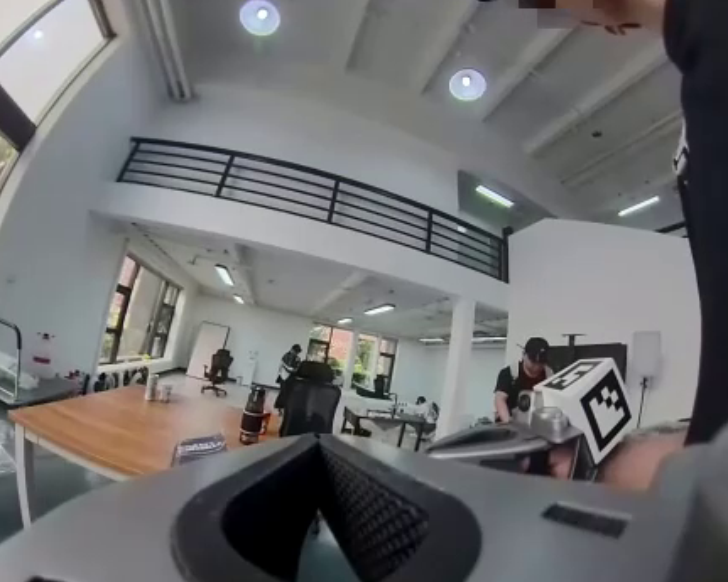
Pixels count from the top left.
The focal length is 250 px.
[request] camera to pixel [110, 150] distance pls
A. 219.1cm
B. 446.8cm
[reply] A. 219.1cm
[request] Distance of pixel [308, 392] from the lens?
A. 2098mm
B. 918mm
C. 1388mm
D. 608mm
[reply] A. 2098mm
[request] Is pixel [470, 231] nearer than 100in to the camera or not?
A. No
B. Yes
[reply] A. No
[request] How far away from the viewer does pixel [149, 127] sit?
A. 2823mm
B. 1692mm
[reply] A. 2823mm
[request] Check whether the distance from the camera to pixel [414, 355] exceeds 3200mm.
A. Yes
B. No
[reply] A. Yes
